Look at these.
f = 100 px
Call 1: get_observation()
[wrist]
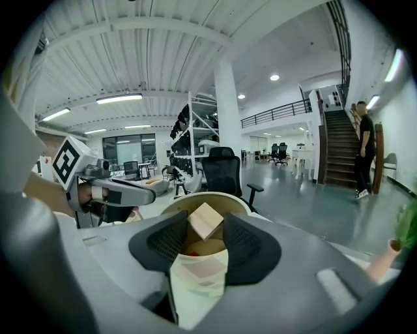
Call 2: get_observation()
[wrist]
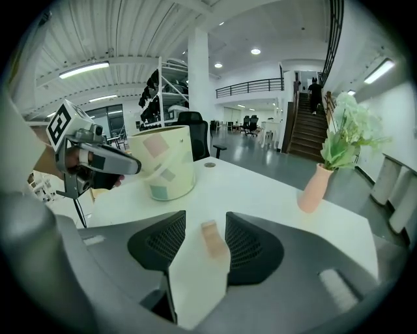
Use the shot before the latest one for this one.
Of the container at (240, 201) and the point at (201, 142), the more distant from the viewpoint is the point at (201, 142).
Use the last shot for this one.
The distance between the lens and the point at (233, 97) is 5.32 m.
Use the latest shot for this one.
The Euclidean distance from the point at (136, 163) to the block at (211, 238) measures 0.18 m.
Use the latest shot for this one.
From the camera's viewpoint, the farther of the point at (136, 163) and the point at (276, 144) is the point at (276, 144).
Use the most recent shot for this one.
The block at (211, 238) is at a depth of 0.16 m.
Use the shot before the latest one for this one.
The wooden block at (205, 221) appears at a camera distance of 0.10 m.
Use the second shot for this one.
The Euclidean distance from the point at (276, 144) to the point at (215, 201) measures 2.89 m.
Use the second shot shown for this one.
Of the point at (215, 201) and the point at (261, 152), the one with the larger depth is the point at (261, 152).
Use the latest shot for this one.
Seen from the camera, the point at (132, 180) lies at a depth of 0.35 m.
